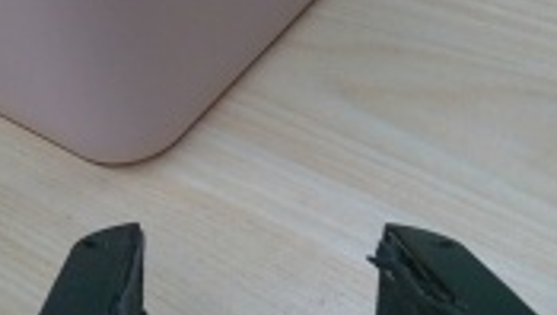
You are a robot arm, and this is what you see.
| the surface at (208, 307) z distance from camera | 16.3 cm |
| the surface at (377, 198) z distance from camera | 18.5 cm |
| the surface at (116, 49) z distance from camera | 16.2 cm |
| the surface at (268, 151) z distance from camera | 19.7 cm |
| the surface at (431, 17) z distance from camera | 23.5 cm |
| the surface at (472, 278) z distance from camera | 8.7 cm |
